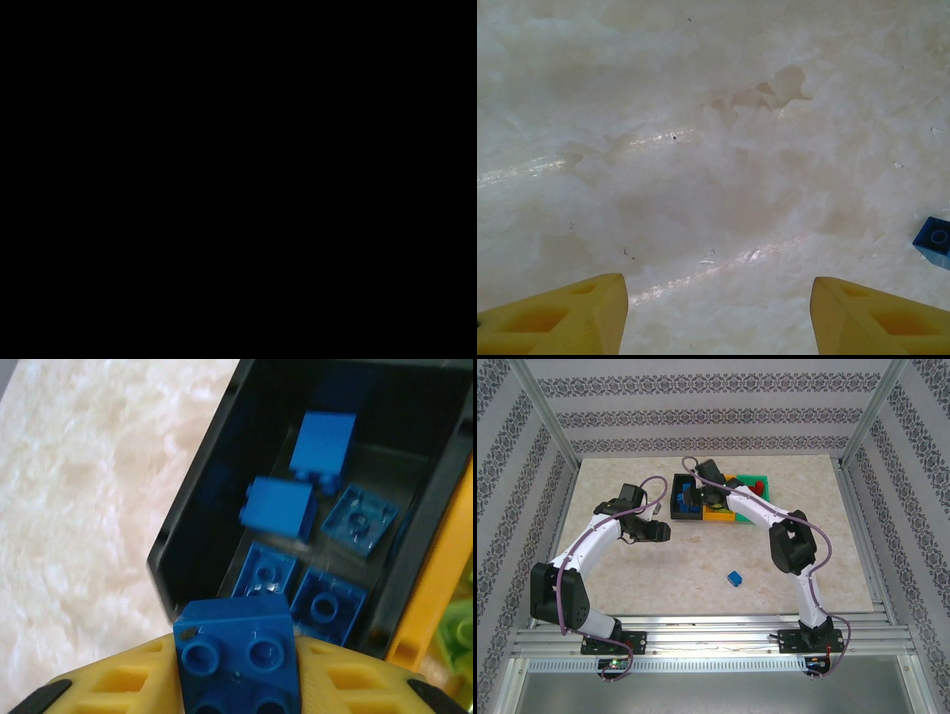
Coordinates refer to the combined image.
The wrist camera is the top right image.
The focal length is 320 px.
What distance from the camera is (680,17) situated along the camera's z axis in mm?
196

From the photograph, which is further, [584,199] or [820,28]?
[820,28]

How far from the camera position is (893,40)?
0.829ft

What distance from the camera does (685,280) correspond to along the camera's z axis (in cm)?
22.0

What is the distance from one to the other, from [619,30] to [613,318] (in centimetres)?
16.3

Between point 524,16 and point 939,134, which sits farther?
point 939,134

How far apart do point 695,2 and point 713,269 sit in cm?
17.8

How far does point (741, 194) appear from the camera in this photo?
226 millimetres

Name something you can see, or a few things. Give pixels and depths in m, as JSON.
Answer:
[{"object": "loose blue brick", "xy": [947, 246], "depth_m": 0.265}]

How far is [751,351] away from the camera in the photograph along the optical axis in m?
0.246

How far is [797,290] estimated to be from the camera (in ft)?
0.830

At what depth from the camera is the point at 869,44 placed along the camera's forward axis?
0.805ft

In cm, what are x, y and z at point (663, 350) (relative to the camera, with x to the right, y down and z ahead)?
(-3.5, 12.0, 22.1)

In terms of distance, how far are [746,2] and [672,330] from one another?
22.9 centimetres

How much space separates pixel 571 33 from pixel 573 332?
16.8 cm

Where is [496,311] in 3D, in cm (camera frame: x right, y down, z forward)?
(-4.7, 2.9, 6.9)

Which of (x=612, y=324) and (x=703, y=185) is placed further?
(x=703, y=185)

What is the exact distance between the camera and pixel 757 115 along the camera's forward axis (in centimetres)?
22.2
